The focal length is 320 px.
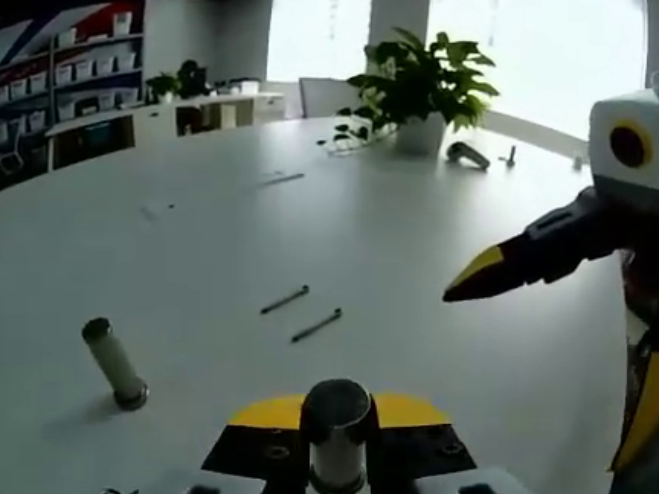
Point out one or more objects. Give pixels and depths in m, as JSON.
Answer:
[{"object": "upright metal pin", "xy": [339, 435], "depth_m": 0.088}]

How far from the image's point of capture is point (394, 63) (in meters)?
0.780

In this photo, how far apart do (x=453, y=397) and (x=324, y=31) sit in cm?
382.1

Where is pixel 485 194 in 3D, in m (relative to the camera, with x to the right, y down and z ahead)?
(0.313, -0.107, 0.593)

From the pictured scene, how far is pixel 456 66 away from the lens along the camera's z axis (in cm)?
73.1

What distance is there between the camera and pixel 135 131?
7.395 ft

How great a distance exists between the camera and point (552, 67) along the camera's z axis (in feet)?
5.423

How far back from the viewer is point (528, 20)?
1.622 m

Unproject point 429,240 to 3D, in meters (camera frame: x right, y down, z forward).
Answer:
(0.126, -0.009, 0.397)

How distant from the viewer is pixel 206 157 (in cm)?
69.4

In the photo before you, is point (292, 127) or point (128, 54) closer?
point (292, 127)

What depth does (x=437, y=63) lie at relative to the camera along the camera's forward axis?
73.1cm

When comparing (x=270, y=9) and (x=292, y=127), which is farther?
(x=270, y=9)

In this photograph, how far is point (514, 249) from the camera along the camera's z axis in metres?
0.175

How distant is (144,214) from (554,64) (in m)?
2.572

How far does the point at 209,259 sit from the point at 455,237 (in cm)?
30.8

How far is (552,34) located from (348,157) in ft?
7.230

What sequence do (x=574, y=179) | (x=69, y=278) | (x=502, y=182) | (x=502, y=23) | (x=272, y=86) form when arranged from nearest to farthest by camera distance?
(x=69, y=278) < (x=502, y=182) < (x=574, y=179) < (x=502, y=23) < (x=272, y=86)
